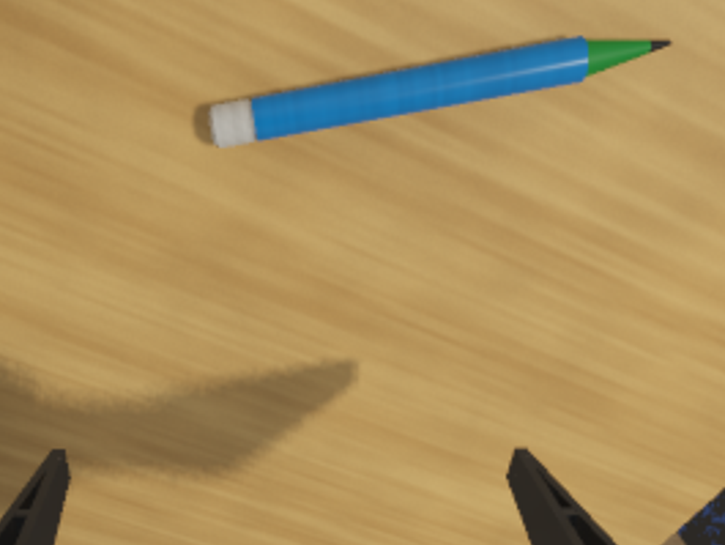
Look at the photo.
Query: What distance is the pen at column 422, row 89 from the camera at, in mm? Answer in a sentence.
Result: The camera sees the pen at column 422, row 89 at a depth of 173 millimeters.
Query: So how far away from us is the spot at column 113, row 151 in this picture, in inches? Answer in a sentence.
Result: The spot at column 113, row 151 lies at roughly 7.0 inches from the camera.
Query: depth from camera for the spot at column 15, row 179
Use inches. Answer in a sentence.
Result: Looking through the camera, the spot at column 15, row 179 is about 6.9 inches away.
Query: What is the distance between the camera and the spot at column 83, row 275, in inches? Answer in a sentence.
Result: The estimated depth of the spot at column 83, row 275 from the camera is 7.4 inches.
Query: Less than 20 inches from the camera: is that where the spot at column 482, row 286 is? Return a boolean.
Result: true
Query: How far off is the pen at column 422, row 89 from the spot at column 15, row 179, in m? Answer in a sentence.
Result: The vector from the spot at column 15, row 179 to the pen at column 422, row 89 has a length of 0.105 meters.
